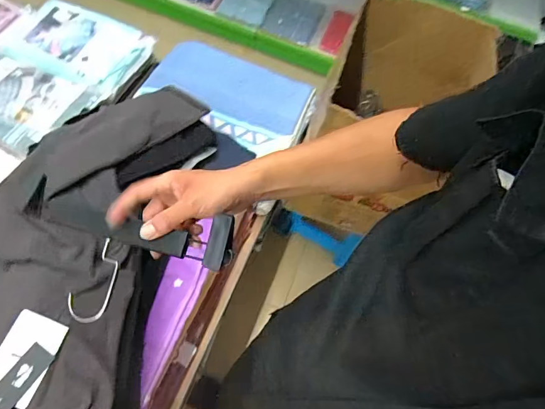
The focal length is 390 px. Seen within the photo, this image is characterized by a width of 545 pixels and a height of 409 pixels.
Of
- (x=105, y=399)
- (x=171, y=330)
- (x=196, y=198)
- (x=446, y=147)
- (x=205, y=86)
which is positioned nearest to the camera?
(x=446, y=147)

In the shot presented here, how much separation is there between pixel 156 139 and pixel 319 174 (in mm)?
525

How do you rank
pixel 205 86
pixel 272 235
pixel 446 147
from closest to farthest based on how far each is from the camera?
pixel 446 147, pixel 205 86, pixel 272 235

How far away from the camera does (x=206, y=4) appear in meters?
2.258

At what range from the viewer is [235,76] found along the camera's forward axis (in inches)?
48.56

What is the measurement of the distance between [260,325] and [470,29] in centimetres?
120.2

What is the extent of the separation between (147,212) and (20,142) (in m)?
0.750

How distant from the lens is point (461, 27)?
1.254 meters

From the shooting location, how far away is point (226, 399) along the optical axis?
1.293 meters

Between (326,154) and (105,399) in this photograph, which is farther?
(105,399)

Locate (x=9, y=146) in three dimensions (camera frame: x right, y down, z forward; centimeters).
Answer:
(-71.8, -16.0, 97.9)

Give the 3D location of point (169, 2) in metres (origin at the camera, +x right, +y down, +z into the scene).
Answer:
(-0.595, -1.150, 2.190)

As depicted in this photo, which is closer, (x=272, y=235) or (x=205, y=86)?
(x=205, y=86)

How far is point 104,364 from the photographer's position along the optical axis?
0.574 meters

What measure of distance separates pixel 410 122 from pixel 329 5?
2.460 m

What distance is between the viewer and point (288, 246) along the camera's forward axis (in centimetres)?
161.0

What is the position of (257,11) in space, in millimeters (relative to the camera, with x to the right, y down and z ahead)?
(-104, -1154, 2362)

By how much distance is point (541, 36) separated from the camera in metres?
2.009

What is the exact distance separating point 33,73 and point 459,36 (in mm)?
1299

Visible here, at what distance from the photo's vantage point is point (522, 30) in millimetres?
2072

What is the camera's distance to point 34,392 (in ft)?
1.666

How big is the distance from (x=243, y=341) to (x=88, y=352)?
95.8cm
